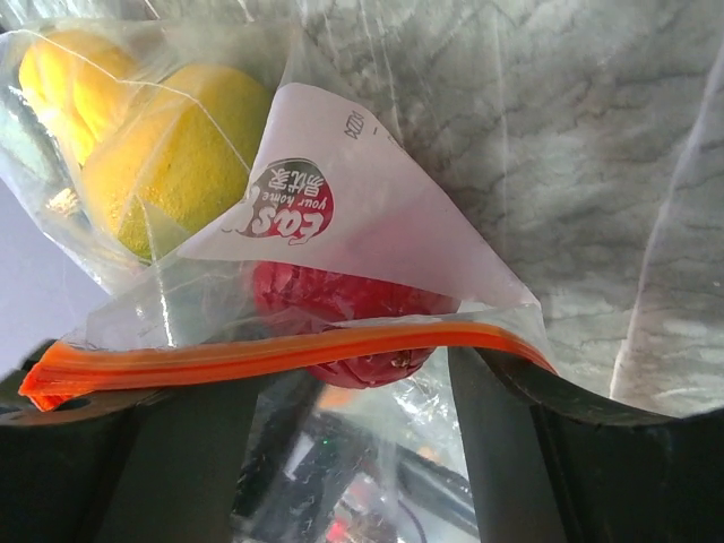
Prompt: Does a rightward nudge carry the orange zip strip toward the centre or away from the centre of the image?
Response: Toward the centre

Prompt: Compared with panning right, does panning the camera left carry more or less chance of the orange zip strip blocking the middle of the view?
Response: More

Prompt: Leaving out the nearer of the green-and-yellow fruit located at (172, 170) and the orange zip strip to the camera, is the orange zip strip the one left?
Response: No

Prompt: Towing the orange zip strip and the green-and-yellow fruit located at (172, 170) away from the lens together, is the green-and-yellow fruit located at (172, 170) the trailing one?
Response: No

